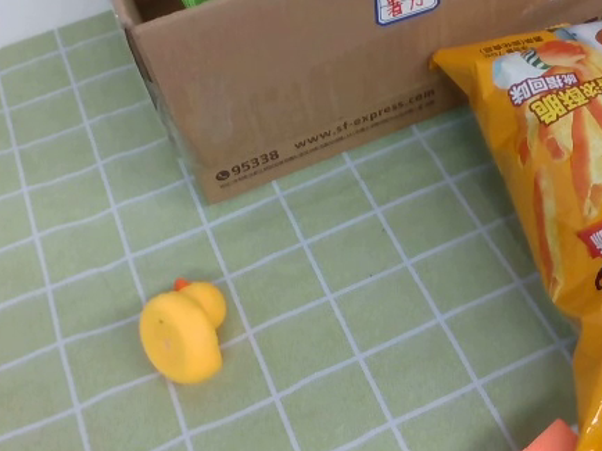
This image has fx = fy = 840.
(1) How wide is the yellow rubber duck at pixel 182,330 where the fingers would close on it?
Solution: around 4.0 cm
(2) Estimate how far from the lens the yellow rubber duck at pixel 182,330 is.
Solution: around 42.5 cm
